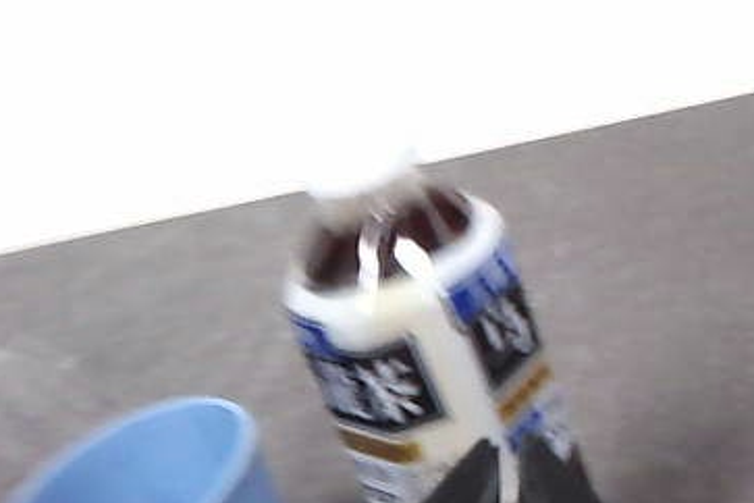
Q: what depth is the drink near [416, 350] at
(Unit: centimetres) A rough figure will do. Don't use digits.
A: twenty-three centimetres
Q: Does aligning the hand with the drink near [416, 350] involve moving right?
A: no
